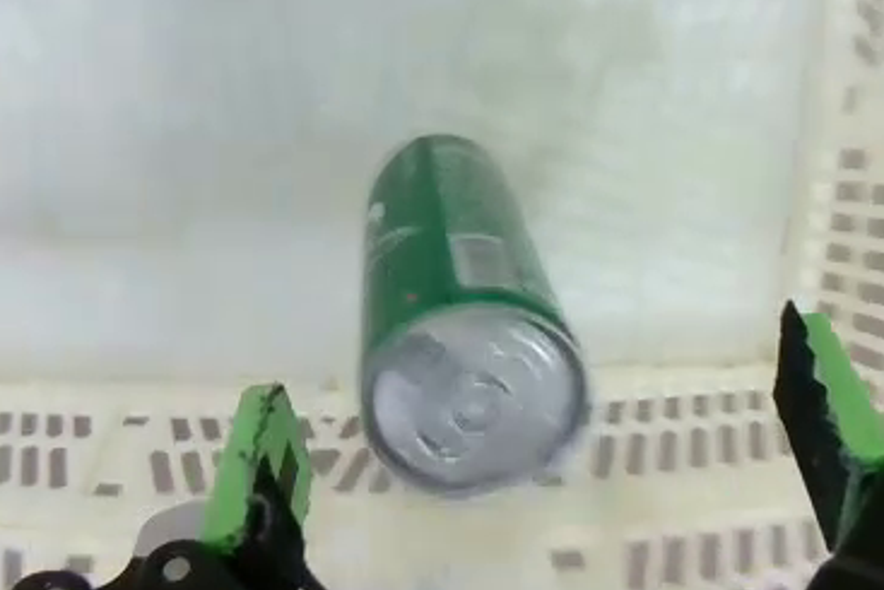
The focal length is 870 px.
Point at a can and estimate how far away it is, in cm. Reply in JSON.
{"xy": [475, 393], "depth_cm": 18.7}
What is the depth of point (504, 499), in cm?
26.6
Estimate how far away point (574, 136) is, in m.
0.31
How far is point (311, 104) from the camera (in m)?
0.29
